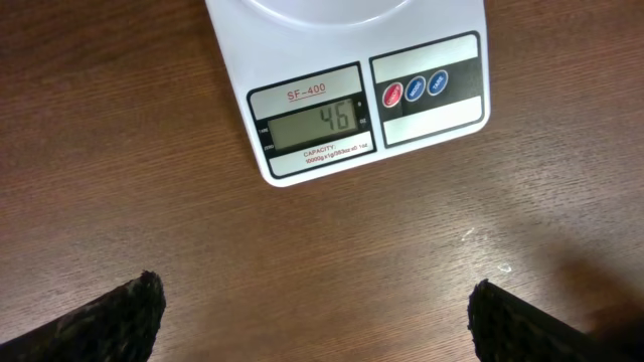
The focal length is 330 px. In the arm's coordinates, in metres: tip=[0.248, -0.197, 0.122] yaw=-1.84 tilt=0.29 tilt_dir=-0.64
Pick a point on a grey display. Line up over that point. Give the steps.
Grey display: pixel (327, 120)
Where the gripper would land: (300, 196)
Offset right in the image: about 0.015 m
Offset up in the image: about 0.051 m
Image right, in the arm's axes = (cos(yaw), sin(yaw)) = (cos(-1.84), sin(-1.84)) = (-0.266, -0.964)
Image up, in the arm's axes = (-sin(yaw), cos(yaw)) = (0.964, -0.266)
Move = offset right * image right + offset up * image up = 0.015 * (-0.266, -0.964) + 0.051 * (0.964, -0.266) = (0.045, -0.028) m
Goal = tip + move = (0.248, -0.197) + (0.045, -0.028) = (0.293, -0.225) m
Distance to move = sqrt(0.045^2 + (-0.028)^2) = 0.053 m
Already lined up (within 0.02 m)? 0.053 >= 0.02, so no
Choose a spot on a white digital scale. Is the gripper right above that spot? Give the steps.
White digital scale: pixel (358, 73)
Where the gripper would land: (300, 196)
Offset right in the image: about 0.033 m
Offset up in the image: about 0.077 m
Image right, in the arm's axes = (cos(yaw), sin(yaw)) = (cos(-1.84), sin(-1.84)) = (-0.266, -0.964)
Image up, in the arm's axes = (-sin(yaw), cos(yaw)) = (0.964, -0.266)
Move = offset right * image right + offset up * image up = 0.033 * (-0.266, -0.964) + 0.077 * (0.964, -0.266) = (0.065, -0.052) m
Goal = tip + move = (0.248, -0.197) + (0.065, -0.052) = (0.313, -0.249) m
Distance to move = sqrt(0.065^2 + (-0.052)^2) = 0.083 m
Lined up (within 0.02 m)? 0.083 >= 0.02, so no
